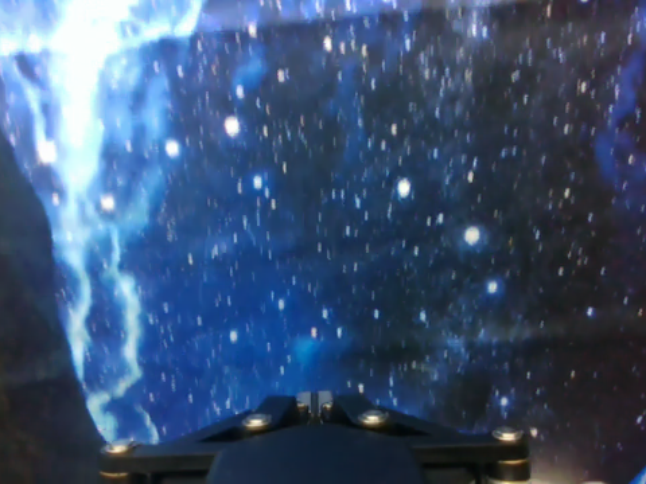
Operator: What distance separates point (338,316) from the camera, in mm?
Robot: 397 mm
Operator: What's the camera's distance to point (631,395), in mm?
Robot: 407 mm
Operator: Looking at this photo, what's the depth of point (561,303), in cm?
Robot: 39.4 cm
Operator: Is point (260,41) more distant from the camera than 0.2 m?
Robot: Yes
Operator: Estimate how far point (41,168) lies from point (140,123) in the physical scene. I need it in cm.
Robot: 6.4 cm
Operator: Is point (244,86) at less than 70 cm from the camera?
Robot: Yes
